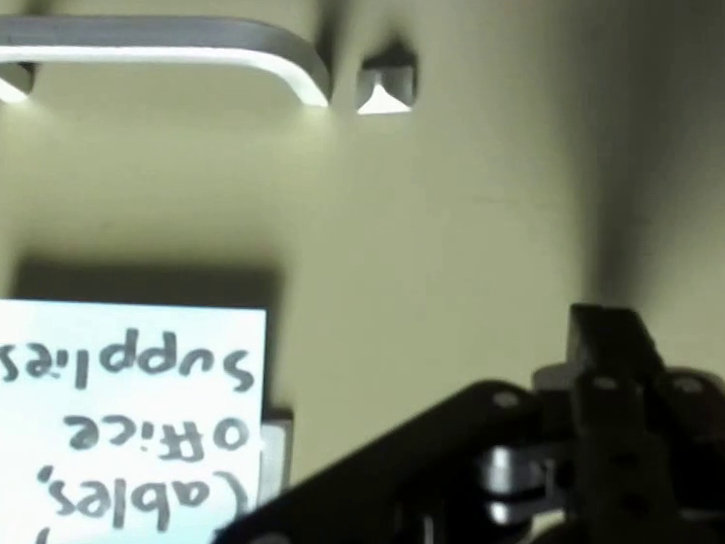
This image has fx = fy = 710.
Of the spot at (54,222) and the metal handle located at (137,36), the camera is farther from the spot at (54,222).
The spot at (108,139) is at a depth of 24.9 centimetres.
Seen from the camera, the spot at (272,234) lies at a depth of 23.4 centimetres.
